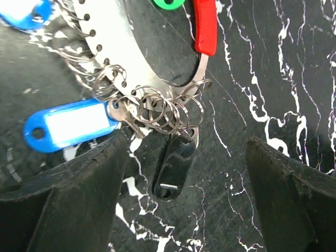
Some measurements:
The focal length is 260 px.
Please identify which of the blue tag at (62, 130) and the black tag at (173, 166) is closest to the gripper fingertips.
black tag
